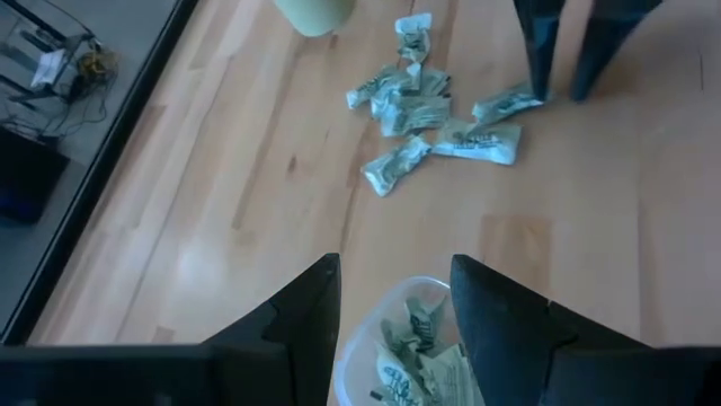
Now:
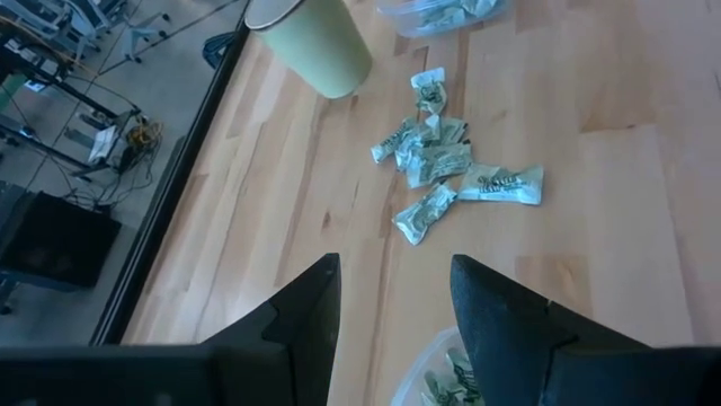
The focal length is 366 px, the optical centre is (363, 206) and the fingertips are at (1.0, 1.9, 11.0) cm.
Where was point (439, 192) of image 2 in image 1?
[413, 144]
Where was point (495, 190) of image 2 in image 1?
[470, 147]
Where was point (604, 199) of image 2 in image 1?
[576, 163]
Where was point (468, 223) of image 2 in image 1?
[438, 178]
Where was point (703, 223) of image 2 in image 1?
[665, 195]
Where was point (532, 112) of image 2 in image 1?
[517, 69]
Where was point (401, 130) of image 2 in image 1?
[380, 76]
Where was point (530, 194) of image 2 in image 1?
[503, 154]
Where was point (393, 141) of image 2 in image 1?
[370, 87]
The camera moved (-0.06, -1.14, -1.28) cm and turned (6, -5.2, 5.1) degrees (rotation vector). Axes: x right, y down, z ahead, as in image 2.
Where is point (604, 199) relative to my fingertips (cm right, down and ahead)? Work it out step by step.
Same point in image 1: (576, 163)
Lens distortion: small
Corrected for the turn = (576, 163) rotated by (-6, 5.2, -5.1) degrees = (617, 179)
Shift in y = 179 − 199 = -20 px
Pixels from centre = 179 − 206 = -27 px
Depth = (focal length × move down − pixels from centre × move ahead) ÷ shift = (366 × (-1.14) − (-27) × (-1.28)) ÷ (-20) = (-417.24 − 34.56) ÷ (-20) = -451.8 ÷ (-20) = 22.6 cm
Right of the camera = (x − centre x) × depth ÷ focal length = (604 − 363) × 22.6 ÷ 366 = 14.9 cm
Down from the camera = (y − centre y) × depth ÷ focal length = (199 − 206) × 22.6 ÷ 366 = -0.4 cm
From the fingertips = (right, down, depth) − fingertips = (14.9, -0.4, 22.6) − (1.0, 1.9, 11.0) = (13.9, -2.3, 11.6) cm
If I closed now, would that point be between the fingertips? no
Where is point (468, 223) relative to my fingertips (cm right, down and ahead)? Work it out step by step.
Same point in image 1: (438, 178)
Lens distortion: small
Corrected for the turn = (438, 178) rotated by (-6, 5.2, -5.1) degrees = (472, 208)
Shift in y = 208 − 223 = -15 px
Pixels from centre = 208 − 206 = 2 px
Depth = (focal length × move down − pixels from centre × move ahead) ÷ shift = (366 × (-1.14) − 2 × (-1.28)) ÷ (-15) = (-417.24 − (-2.56)) ÷ (-15) = -414.68 ÷ (-15) = 27.6 cm
Right of the camera = (x − centre x) × depth ÷ focal length = (468 − 363) × 27.6 ÷ 366 = 7.9 cm
Down from the camera = (y − centre y) × depth ÷ focal length = (223 − 206) × 27.6 ÷ 366 = 1.3 cm
From the fingertips = (right, down, depth) − fingertips = (7.9, 1.3, 27.6) − (1.0, 1.9, 11.0) = (6.9, -0.6, 16.6) cm
If I closed now, would that point be between the fingertips? no
